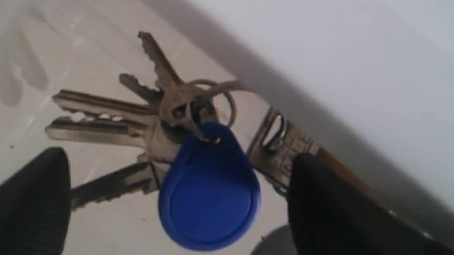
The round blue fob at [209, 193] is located 11 millimeters from the end effector's fingertips.
